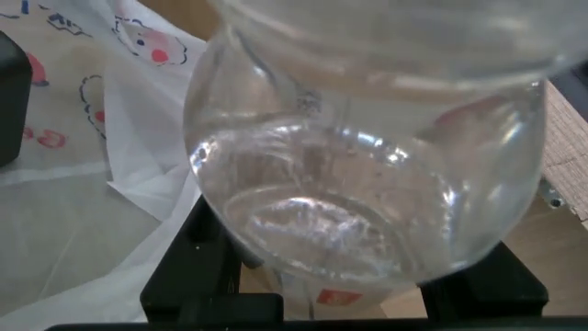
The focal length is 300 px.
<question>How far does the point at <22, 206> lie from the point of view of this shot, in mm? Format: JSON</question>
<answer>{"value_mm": 178}</answer>
